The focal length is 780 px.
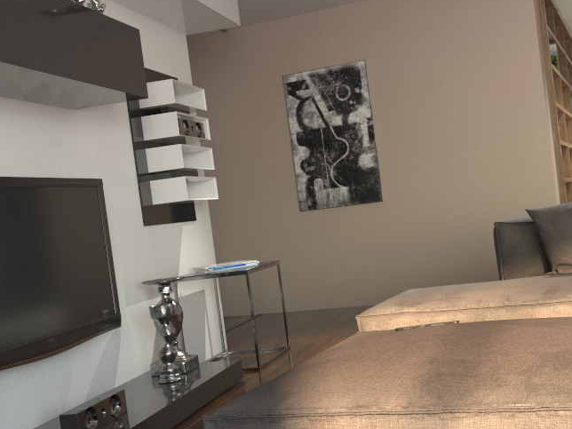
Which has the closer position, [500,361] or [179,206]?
[500,361]

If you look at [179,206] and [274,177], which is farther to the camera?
[274,177]

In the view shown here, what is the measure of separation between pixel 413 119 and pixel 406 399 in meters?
4.76

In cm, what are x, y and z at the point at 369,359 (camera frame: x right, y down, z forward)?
(22, 38, 204)

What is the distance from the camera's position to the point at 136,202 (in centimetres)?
434

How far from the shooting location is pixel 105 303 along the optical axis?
3.64 meters

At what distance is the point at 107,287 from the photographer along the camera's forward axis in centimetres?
367

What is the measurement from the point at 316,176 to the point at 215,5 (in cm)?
218

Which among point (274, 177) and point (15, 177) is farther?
point (274, 177)

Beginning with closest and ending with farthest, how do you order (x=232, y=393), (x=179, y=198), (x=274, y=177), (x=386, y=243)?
(x=232, y=393) → (x=179, y=198) → (x=386, y=243) → (x=274, y=177)

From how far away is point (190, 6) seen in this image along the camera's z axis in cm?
463

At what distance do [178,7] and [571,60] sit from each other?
18.1ft

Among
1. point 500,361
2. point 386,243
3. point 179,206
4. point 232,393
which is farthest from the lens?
point 386,243

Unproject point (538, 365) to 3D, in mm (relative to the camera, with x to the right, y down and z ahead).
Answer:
(584, 350, 1750)

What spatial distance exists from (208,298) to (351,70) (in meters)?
2.43

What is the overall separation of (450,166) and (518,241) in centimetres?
256

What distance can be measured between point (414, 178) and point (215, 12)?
2277 mm

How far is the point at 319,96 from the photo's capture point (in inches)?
260

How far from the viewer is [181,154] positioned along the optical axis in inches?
175

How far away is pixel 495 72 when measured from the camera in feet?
19.6

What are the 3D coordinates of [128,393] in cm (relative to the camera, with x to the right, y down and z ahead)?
(-72, 83, 370)

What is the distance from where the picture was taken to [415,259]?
20.8ft

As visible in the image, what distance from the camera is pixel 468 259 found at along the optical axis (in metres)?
6.13
